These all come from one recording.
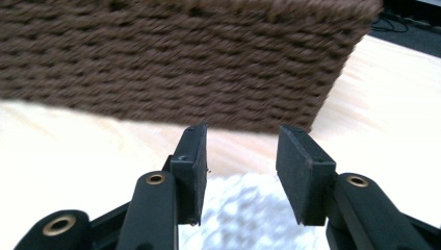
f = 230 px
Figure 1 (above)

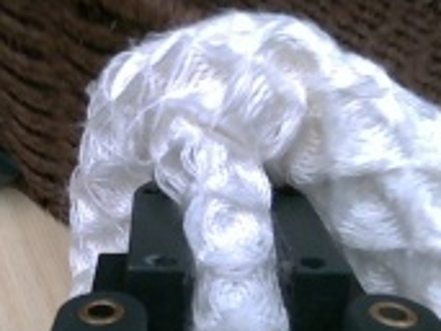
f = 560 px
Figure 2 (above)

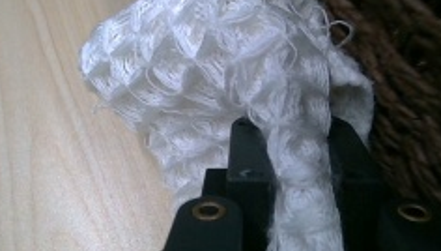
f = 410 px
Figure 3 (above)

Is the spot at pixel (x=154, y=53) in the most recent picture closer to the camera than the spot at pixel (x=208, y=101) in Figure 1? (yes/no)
Yes
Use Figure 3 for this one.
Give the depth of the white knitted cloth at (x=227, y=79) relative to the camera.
0.093 meters
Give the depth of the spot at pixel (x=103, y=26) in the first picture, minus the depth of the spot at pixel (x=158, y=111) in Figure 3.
0.046 meters
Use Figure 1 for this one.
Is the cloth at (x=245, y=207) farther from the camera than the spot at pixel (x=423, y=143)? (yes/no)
No
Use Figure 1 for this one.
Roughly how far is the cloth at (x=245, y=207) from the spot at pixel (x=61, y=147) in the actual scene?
0.176 meters
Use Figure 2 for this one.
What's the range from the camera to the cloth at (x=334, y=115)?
0.095 meters
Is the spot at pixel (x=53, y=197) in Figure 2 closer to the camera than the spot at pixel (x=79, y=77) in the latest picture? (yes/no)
No
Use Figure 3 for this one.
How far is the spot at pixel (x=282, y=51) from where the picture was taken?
0.086 meters
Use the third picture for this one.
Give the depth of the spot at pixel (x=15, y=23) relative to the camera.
0.183 meters
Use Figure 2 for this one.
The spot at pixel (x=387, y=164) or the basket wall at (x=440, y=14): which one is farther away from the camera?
The basket wall at (x=440, y=14)
